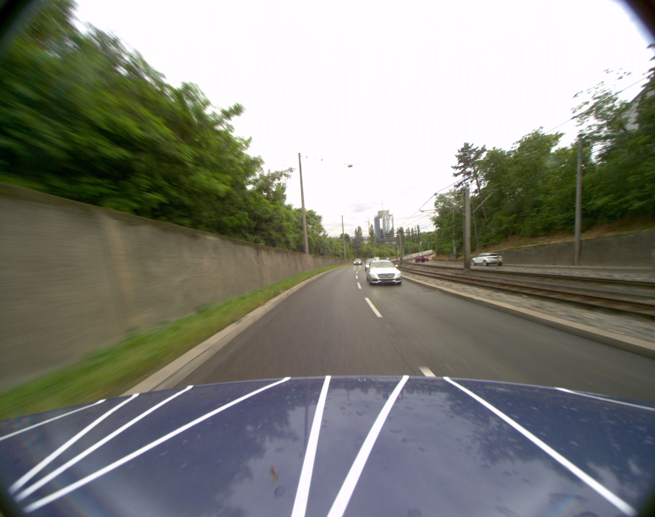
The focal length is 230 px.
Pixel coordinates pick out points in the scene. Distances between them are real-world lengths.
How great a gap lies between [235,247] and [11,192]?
5194 millimetres

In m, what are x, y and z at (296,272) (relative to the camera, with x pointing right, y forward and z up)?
(-2.54, 18.16, -0.93)

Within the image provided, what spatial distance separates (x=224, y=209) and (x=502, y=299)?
12.2 meters

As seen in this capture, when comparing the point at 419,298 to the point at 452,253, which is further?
the point at 452,253

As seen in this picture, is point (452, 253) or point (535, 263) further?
point (452, 253)

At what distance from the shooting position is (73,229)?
3411 millimetres

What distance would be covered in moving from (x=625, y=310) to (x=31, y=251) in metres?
12.8

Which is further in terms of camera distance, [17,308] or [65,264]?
[65,264]

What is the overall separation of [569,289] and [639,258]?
1510 centimetres

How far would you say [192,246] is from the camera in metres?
6.20

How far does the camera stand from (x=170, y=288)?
5.13 metres

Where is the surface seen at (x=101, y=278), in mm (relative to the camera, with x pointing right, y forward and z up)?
(-3669, 3717, -282)

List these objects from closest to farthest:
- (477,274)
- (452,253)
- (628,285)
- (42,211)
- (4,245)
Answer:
(4,245), (42,211), (628,285), (477,274), (452,253)

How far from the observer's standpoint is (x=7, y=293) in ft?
8.61

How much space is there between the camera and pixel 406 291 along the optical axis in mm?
10892

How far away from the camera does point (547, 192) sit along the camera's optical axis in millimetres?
28248

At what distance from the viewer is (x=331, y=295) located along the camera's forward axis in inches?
417

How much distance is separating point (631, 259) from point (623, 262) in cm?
55

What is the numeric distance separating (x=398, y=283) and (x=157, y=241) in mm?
12395

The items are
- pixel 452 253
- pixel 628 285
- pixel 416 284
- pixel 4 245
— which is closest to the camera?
pixel 4 245

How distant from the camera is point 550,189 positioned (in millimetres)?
27778

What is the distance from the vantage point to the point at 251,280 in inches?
387

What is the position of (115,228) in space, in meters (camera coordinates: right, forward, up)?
(-3.77, 4.06, 0.57)
